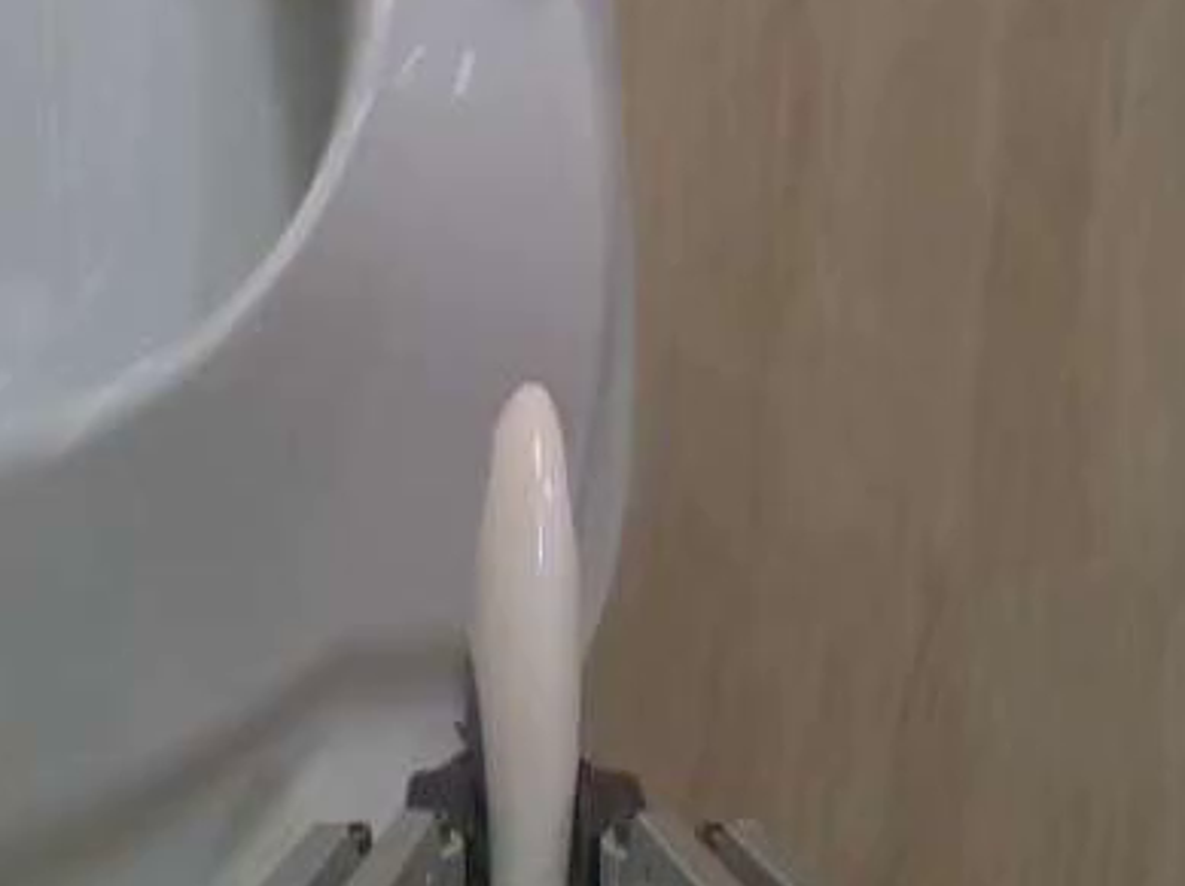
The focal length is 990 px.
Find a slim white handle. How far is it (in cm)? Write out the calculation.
Pixel: (525, 555)
Opposite edges: (473, 650), (577, 647)
Size in the image = sqrt((577 - 473)^2 + (650 - 647)^2) = 104 px
True size ≈ 1.8 cm
Distance from the camera = focal length * true size / size in the image = 990 * 1.8 / 104 = 17.1 cm
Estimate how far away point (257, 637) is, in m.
0.242
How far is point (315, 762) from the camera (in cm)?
26.1
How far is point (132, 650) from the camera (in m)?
0.221
